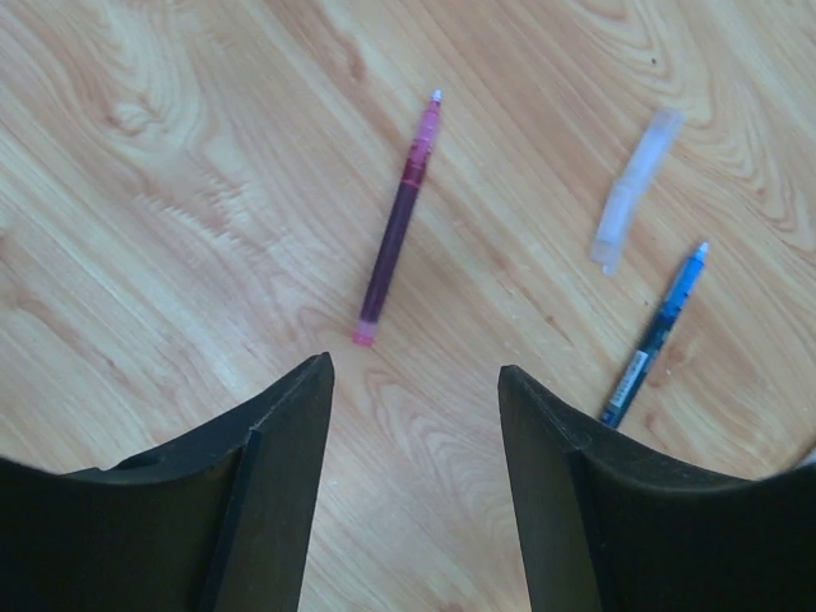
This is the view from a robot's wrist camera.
Q: Going 50 millimetres along the direction the fingers point: short of the red pen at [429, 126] still?
[a] Yes
[b] No
A: a
Q: Which way is the red pen from the fingertips, left or right, and how far in mm? Roughly is fine.
A: 4 millimetres to the right
